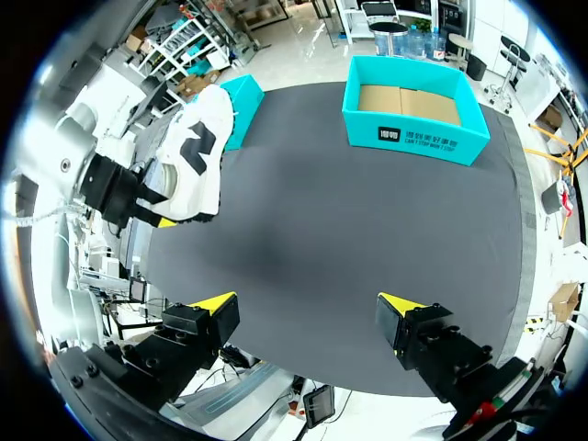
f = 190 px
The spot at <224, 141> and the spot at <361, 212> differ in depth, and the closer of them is the spot at <224, 141>.
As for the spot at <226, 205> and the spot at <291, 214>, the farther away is the spot at <226, 205>.
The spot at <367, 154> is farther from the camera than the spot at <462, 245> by twelve centimetres.
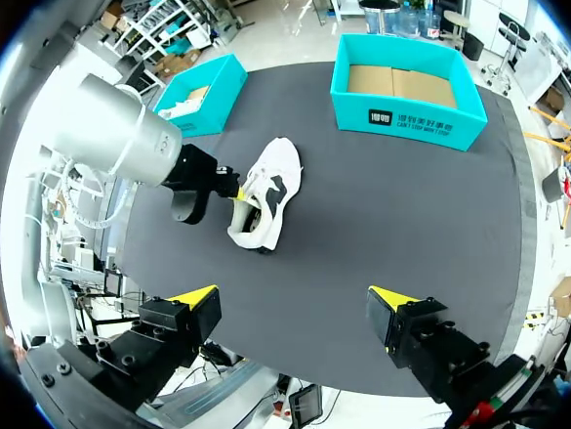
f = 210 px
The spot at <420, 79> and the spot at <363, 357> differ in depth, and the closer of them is the spot at <363, 357>.
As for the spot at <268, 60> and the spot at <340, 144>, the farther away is the spot at <268, 60>.
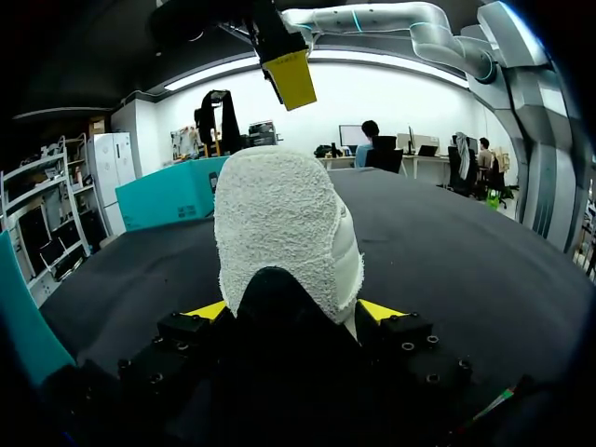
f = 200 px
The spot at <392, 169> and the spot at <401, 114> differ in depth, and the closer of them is the spot at <392, 169>.
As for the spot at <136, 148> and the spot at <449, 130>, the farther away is the spot at <449, 130>.
